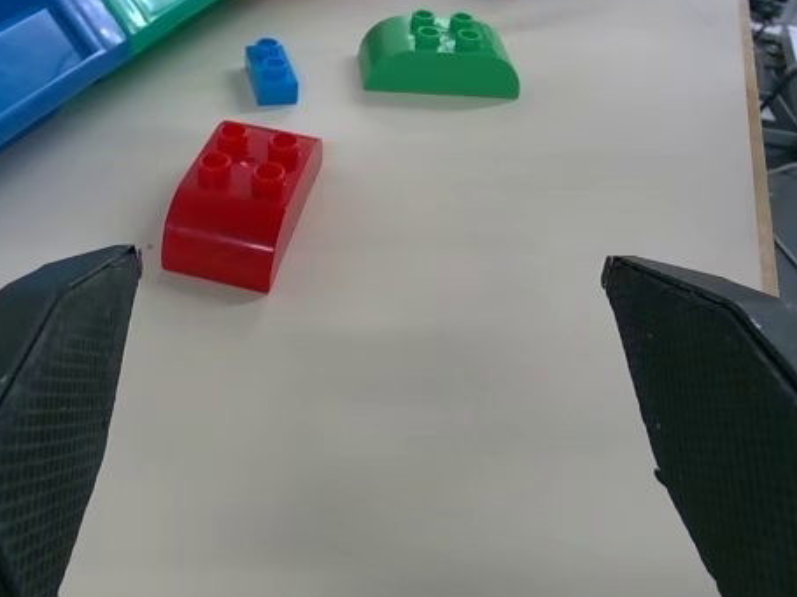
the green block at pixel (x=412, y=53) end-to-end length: 5.7 cm
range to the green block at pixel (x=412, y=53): 26.2 cm
